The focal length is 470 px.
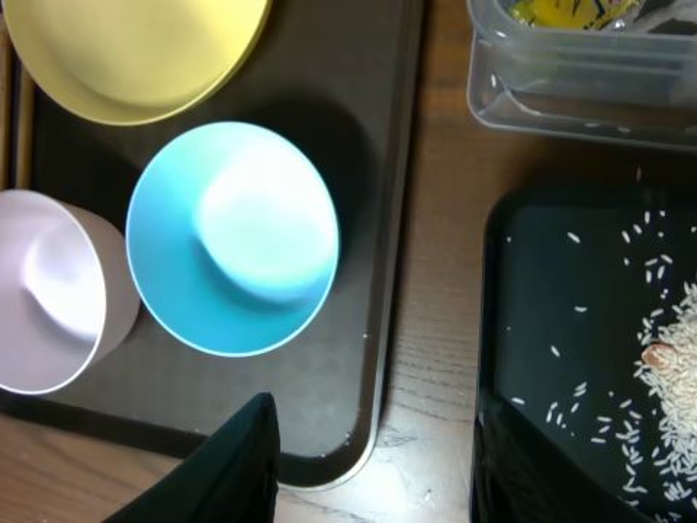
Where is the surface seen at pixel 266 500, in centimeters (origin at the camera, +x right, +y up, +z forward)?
(-1.5, -4.5, 8.9)

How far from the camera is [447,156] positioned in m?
0.259

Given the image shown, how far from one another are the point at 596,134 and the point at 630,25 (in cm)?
5.2

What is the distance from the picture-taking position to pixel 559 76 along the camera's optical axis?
0.726 feet

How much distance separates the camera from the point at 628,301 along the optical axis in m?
0.236

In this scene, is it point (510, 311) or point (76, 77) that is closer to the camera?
point (510, 311)

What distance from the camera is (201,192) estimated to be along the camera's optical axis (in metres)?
0.283

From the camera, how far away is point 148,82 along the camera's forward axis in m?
0.299

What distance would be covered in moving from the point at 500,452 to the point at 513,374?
0.651 ft

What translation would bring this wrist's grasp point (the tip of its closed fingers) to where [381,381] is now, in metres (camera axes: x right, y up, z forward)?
(0.015, -0.035, 0.177)

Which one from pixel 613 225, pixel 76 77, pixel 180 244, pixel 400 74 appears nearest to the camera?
pixel 613 225

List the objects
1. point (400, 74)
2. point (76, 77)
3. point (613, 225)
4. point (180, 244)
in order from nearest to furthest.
point (613, 225), point (400, 74), point (180, 244), point (76, 77)

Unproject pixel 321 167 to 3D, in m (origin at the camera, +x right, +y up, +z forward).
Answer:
(-0.015, 0.055, 0.276)

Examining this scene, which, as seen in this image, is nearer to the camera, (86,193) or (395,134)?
(395,134)

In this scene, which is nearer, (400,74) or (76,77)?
(400,74)

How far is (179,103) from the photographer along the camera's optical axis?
292 millimetres

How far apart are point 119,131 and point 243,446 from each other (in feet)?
0.953

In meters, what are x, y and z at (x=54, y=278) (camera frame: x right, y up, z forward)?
(-0.201, -0.011, 0.329)

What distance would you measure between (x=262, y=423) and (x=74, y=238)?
292mm

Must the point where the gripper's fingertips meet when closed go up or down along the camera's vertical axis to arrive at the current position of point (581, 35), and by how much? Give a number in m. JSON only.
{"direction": "up", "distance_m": 0.109}

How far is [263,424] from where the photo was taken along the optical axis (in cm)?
8.6

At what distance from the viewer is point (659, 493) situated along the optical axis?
9.39 inches

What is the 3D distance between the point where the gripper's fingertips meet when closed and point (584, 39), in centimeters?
14.3

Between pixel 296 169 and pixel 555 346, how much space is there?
171mm

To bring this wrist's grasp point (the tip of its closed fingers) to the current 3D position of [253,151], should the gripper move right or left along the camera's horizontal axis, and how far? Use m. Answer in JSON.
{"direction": "left", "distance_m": 0.057}

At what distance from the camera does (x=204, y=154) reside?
0.857 ft

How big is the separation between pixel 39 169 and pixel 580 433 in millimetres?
378
